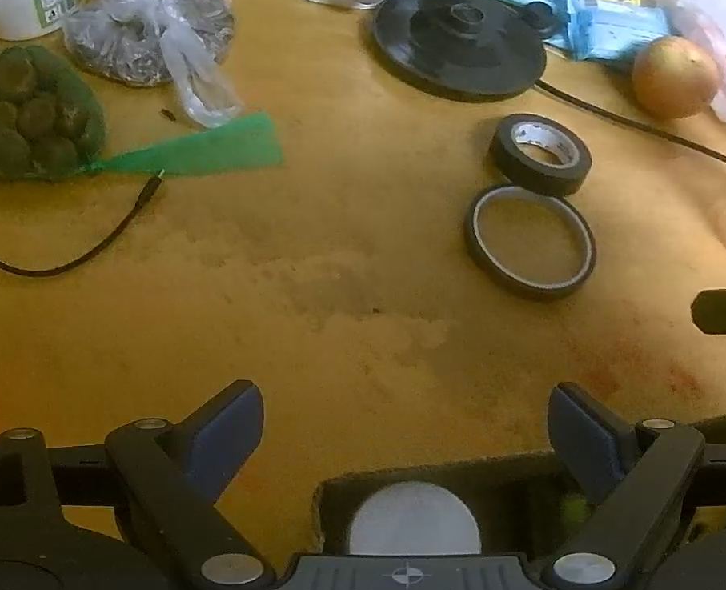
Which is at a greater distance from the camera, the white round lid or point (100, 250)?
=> Point (100, 250).
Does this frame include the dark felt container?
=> Yes.
